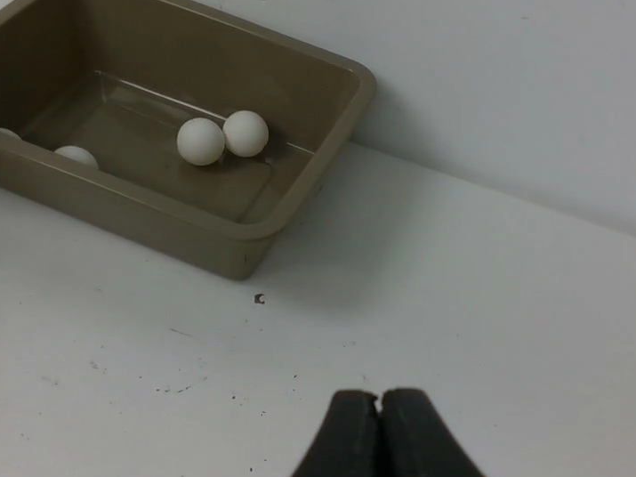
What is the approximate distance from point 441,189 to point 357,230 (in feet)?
0.317

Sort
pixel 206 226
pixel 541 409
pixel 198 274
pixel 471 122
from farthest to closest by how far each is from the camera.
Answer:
pixel 471 122
pixel 198 274
pixel 541 409
pixel 206 226

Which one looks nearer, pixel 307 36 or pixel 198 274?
pixel 198 274

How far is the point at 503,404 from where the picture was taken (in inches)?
22.57

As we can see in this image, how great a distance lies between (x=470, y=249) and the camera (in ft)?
2.197

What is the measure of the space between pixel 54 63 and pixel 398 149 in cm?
31.4

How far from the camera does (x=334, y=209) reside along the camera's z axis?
68.4cm

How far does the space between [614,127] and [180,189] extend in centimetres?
36.0

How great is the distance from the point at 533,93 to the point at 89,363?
39.7 centimetres

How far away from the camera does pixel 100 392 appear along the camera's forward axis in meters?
0.549

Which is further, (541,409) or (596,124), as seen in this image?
(596,124)

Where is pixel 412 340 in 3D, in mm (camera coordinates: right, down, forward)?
(71, 77, 603)

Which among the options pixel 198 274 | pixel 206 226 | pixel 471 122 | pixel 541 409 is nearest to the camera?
pixel 206 226

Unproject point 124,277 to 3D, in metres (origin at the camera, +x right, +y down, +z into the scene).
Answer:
(-0.146, 0.029, 0.614)

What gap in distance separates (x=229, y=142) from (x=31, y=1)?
0.648ft

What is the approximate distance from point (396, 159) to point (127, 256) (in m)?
0.257

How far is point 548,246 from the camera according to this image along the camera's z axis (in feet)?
2.232

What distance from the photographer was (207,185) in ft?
2.261

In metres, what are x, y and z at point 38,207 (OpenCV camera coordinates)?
(-0.221, -0.024, 0.651)

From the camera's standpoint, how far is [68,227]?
0.641 meters

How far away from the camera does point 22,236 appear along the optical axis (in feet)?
2.071

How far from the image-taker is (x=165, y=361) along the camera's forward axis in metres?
0.570

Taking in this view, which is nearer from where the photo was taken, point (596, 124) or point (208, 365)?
point (208, 365)
